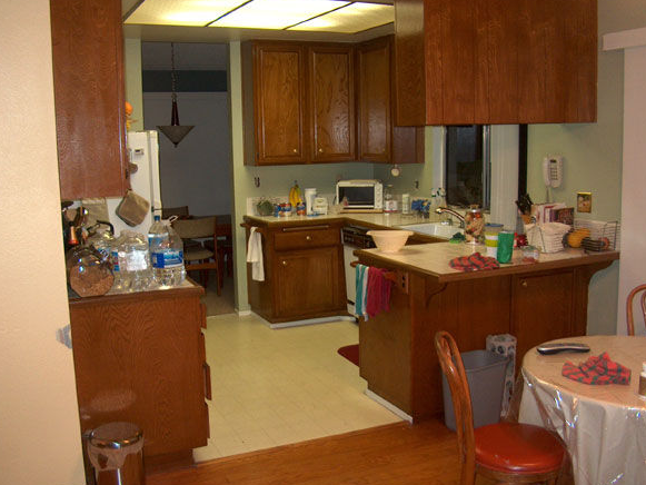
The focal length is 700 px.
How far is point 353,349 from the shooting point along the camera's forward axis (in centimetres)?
534

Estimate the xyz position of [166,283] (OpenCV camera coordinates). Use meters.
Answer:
(-0.78, 0.20, 3.48)

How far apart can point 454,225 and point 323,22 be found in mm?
1834

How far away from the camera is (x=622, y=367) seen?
2.49 m

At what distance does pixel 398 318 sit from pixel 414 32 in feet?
5.09

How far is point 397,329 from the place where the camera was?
3978 millimetres

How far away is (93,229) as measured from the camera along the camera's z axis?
3.70 m

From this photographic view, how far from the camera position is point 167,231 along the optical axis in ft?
12.6

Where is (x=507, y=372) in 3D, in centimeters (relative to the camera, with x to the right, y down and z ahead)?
(104, 73, 396)

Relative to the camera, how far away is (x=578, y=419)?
239 cm

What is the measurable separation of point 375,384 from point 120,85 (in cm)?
232

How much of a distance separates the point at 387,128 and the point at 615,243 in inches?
99.4

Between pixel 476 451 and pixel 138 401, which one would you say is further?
pixel 138 401

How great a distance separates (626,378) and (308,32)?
13.3ft

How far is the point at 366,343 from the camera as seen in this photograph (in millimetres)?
4362

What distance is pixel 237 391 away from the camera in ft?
15.0

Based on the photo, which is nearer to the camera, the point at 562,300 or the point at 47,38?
the point at 47,38

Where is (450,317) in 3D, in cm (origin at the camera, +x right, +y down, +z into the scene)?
(72, 42, 393)

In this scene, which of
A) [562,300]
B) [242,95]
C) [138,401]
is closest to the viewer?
[138,401]

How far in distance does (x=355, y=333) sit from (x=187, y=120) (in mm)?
5234

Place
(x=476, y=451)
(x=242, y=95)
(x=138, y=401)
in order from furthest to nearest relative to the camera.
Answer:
(x=242, y=95)
(x=138, y=401)
(x=476, y=451)

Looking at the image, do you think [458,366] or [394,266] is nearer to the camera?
[458,366]

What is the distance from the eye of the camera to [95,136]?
312cm
